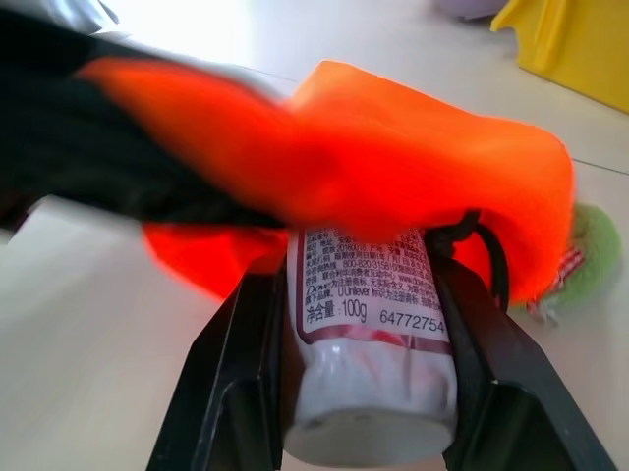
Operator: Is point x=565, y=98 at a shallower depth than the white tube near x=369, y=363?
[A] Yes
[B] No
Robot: B
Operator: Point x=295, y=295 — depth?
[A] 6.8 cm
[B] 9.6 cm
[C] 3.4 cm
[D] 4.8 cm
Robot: A
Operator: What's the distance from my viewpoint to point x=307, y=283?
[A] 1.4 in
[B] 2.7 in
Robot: B
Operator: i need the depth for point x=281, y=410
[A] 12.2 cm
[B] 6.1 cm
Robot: B
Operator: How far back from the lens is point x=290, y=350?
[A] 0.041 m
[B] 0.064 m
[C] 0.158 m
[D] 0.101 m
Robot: B
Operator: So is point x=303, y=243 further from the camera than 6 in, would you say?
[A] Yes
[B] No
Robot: B
